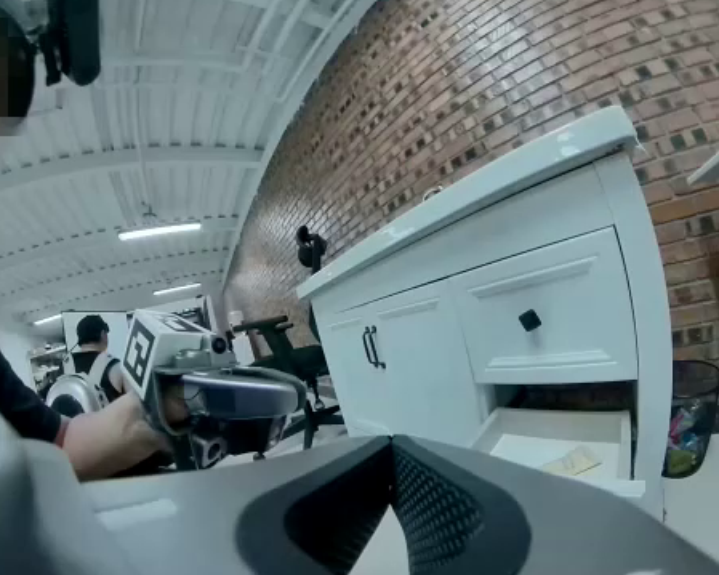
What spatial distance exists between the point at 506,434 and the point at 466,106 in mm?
1078

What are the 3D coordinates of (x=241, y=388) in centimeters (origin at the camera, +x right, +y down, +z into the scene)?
(-9.3, 7.5, 17.0)

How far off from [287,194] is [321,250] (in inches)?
46.64

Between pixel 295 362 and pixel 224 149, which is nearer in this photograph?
pixel 295 362

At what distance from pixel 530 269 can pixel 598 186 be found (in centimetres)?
15.6

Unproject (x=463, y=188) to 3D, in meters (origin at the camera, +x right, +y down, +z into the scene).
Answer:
(0.165, -0.166, 0.363)

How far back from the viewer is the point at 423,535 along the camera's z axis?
57 millimetres

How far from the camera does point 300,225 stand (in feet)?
6.596

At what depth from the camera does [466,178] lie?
0.358m

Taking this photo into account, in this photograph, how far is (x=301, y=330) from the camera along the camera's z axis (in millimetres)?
2289

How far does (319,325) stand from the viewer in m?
0.925

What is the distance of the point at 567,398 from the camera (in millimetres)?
560

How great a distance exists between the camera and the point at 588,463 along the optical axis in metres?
0.214

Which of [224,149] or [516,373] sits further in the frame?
[224,149]

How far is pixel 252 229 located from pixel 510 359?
3.531 metres

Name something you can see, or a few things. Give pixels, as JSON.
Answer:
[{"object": "brick wall", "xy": [518, 87]}, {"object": "bin", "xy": [694, 412]}]

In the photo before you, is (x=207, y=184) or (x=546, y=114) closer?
(x=546, y=114)

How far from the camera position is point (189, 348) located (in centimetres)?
21.6
